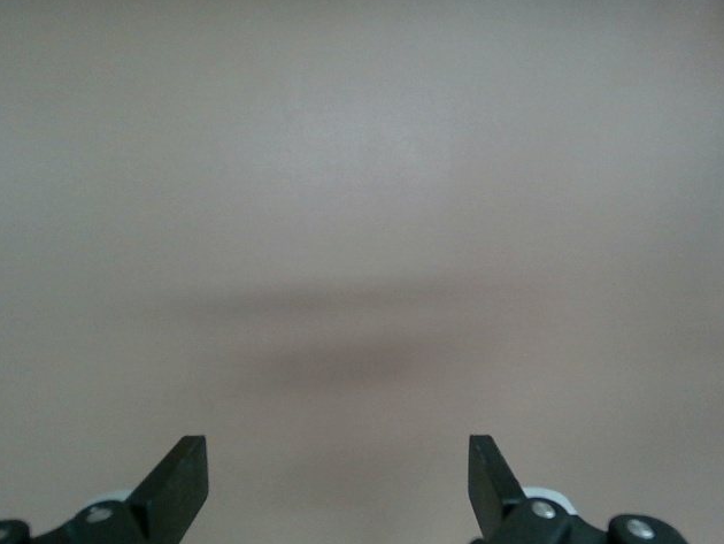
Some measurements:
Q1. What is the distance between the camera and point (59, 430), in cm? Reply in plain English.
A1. The camera sees point (59, 430) at a depth of 56.1 cm.

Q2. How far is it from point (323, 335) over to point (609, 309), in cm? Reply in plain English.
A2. In the real scene, point (323, 335) and point (609, 309) are separated by 37.0 cm, point to point.

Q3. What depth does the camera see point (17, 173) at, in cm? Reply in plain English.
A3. The distance between the lens and point (17, 173) is 51.7 cm.

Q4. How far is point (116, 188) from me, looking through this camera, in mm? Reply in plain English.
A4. The depth of point (116, 188) is 524 mm.

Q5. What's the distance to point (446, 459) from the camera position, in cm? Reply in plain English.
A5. The depth of point (446, 459) is 58.8 cm.

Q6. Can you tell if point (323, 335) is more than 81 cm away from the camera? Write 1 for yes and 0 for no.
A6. 0

